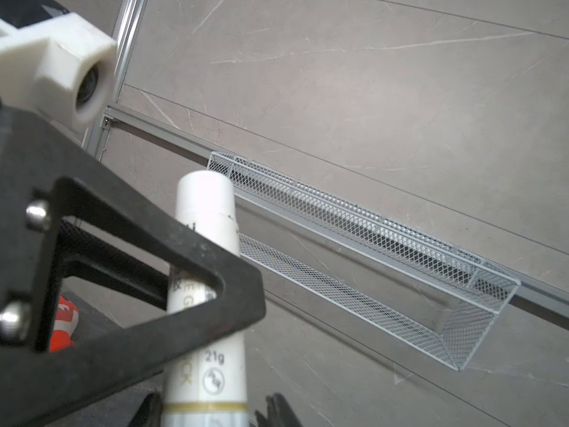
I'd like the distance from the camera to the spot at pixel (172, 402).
about 7.7 centimetres
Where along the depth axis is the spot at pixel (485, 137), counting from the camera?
about 56.4 centimetres
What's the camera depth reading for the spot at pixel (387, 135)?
about 58.5 centimetres
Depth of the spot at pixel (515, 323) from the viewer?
about 55.7 centimetres
